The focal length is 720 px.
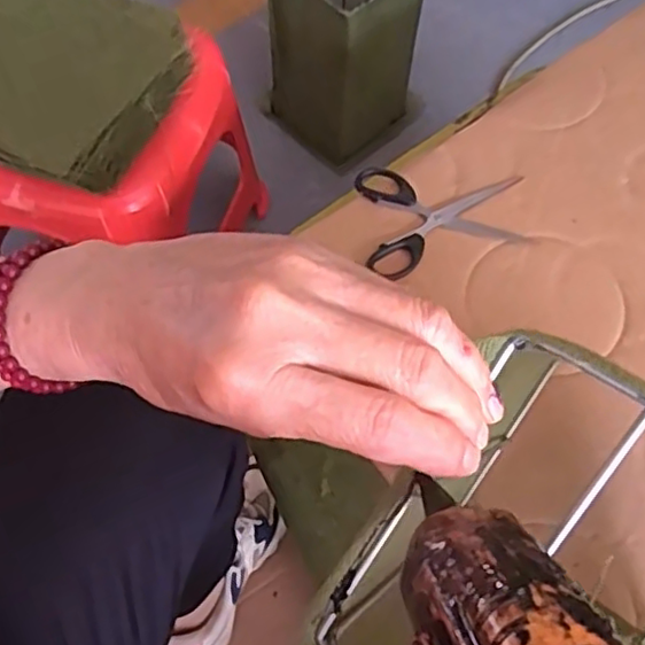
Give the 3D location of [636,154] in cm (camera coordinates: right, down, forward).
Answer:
(26.3, -13.8, 63.7)

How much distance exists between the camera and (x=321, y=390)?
193mm

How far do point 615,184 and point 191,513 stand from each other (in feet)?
1.426

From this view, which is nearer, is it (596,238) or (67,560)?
(67,560)

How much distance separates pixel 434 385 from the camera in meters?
0.205

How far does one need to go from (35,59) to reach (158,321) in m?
0.583

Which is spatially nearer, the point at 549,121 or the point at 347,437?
the point at 347,437

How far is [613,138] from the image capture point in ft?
2.114

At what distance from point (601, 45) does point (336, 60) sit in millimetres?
370

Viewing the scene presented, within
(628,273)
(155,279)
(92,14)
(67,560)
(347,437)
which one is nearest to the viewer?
(347,437)

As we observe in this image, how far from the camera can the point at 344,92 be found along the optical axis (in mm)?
1005

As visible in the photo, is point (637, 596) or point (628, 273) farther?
point (628, 273)

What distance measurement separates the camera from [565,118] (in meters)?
0.651

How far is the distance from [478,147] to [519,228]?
84 millimetres

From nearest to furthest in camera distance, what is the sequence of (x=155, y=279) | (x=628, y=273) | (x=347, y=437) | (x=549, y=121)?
(x=347, y=437), (x=155, y=279), (x=628, y=273), (x=549, y=121)

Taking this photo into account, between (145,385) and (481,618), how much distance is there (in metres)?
0.128

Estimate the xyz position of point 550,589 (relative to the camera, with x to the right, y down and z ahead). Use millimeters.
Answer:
(57, 67, 177)

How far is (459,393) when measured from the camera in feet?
0.705

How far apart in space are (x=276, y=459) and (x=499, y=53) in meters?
0.919

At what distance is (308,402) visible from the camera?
0.632ft

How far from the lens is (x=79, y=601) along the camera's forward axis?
42.1cm

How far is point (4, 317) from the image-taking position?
0.263 meters

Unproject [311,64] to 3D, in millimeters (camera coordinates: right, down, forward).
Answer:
(-16, -329, 983)
